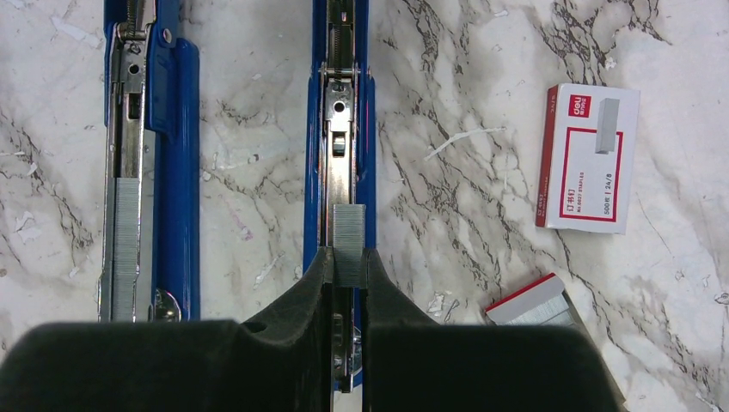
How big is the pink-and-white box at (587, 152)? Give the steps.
Physical size: about 6.7 cm
Endpoints: (580, 229), (595, 85)
Size in pixels = sqrt((595 - 580)^2 + (229 - 85)^2) = 145 px
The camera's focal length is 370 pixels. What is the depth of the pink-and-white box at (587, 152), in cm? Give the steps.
Depth = focal length * physical size / size in pixels = 370 * 6.7 / 145 = 17.1 cm
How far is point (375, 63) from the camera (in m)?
0.18
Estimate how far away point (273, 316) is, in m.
0.08
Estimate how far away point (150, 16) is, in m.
0.16
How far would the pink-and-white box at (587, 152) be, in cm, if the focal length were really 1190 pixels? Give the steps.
Depth = focal length * physical size / size in pixels = 1190 * 6.7 / 145 = 55.0 cm
